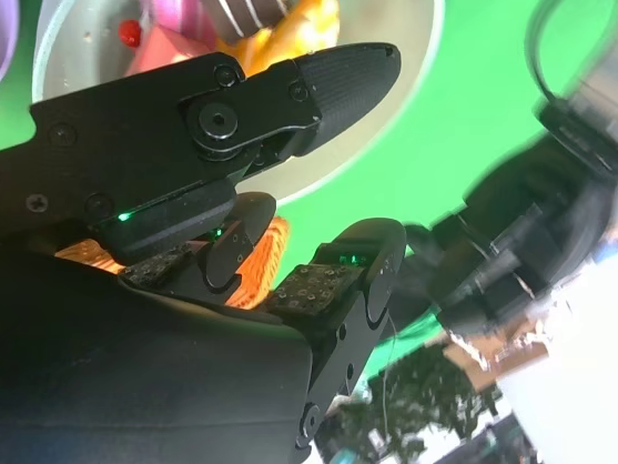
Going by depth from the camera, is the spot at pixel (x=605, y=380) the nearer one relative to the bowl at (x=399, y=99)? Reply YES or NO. NO
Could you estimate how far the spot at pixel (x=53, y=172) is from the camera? about 67 millimetres
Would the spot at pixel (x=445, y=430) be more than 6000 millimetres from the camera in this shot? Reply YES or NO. NO
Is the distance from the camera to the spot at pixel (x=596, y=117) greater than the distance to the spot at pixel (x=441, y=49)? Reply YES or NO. NO
